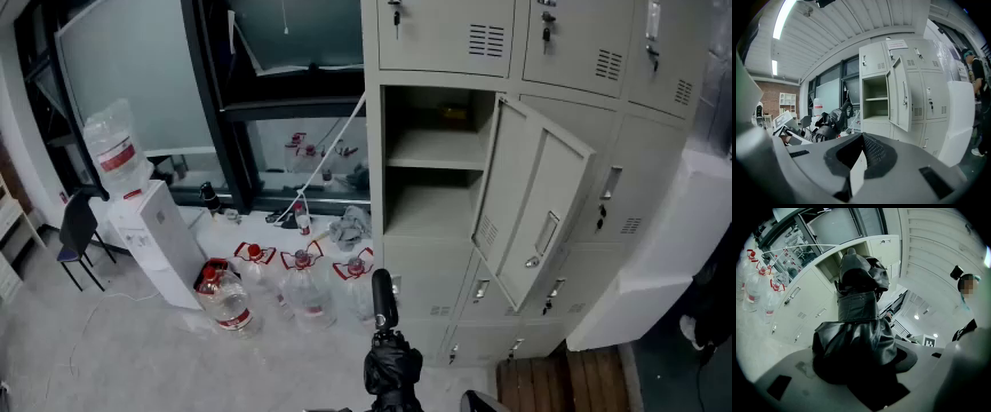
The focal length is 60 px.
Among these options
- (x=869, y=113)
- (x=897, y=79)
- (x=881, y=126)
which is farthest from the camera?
(x=869, y=113)

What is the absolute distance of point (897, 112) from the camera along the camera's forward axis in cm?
35.7

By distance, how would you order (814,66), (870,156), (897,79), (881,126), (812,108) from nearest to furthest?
1. (870,156)
2. (897,79)
3. (881,126)
4. (814,66)
5. (812,108)

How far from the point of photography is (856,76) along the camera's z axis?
144.8 centimetres

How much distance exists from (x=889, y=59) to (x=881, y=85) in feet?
1.405

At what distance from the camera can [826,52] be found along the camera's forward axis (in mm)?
1562

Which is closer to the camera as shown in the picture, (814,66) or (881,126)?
(881,126)

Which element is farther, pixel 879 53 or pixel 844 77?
pixel 844 77

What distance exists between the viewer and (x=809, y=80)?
2.838 meters

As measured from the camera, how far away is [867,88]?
764 mm

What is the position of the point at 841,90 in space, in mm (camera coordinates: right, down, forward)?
(-621, -318, 1601)

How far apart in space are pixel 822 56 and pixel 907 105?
9.455 feet

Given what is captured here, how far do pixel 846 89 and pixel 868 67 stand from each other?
1.228 meters

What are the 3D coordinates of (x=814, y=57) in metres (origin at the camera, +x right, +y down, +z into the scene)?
(-1.905, -1.718, 1.603)

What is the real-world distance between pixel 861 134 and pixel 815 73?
11.791ft

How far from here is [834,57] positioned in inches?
64.78

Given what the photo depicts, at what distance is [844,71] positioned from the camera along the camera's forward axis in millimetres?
1743

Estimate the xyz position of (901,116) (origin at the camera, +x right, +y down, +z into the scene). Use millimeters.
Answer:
(230, 87, 322)

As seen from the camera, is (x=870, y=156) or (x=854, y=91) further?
(x=854, y=91)

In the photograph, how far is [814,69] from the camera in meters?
2.089

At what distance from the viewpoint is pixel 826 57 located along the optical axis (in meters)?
1.694

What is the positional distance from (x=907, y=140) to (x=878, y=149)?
0.572 meters

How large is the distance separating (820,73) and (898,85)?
332.6 cm
